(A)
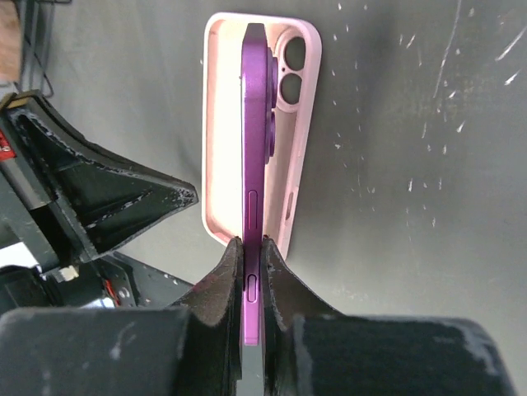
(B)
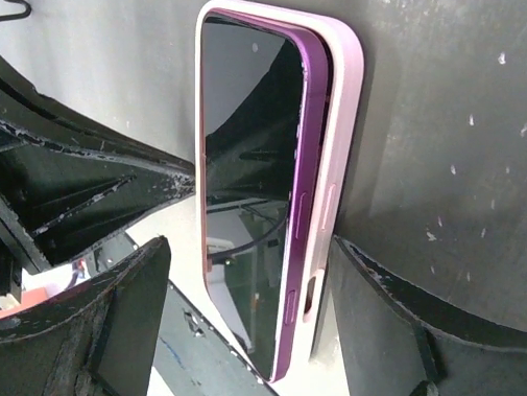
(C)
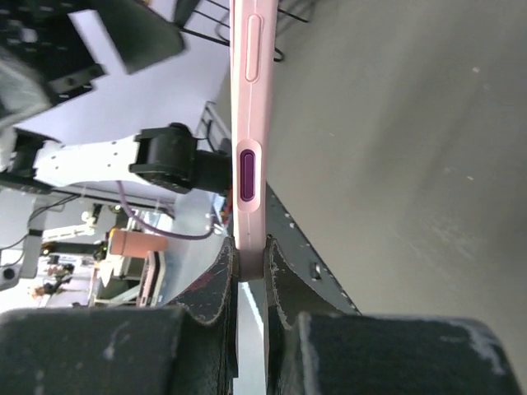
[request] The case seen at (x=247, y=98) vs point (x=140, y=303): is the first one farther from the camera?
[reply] no
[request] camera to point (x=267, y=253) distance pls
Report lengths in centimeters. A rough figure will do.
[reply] roughly 12 cm
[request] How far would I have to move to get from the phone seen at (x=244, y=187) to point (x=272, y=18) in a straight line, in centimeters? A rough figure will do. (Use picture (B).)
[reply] roughly 6 cm
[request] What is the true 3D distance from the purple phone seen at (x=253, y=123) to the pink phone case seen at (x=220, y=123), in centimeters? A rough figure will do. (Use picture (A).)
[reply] roughly 12 cm
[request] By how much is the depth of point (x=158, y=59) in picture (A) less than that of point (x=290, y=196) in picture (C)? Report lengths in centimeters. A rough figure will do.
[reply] 14 cm
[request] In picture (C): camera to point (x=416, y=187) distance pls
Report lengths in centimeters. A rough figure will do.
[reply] roughly 23 cm
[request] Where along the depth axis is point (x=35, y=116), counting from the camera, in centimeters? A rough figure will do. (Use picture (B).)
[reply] roughly 15 cm
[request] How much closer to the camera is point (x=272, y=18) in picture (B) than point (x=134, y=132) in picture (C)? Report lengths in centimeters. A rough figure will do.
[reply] 62 cm
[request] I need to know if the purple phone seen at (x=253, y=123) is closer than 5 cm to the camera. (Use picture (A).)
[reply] no
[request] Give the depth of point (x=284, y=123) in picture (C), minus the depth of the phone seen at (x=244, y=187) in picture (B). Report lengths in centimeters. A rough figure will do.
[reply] 27 cm
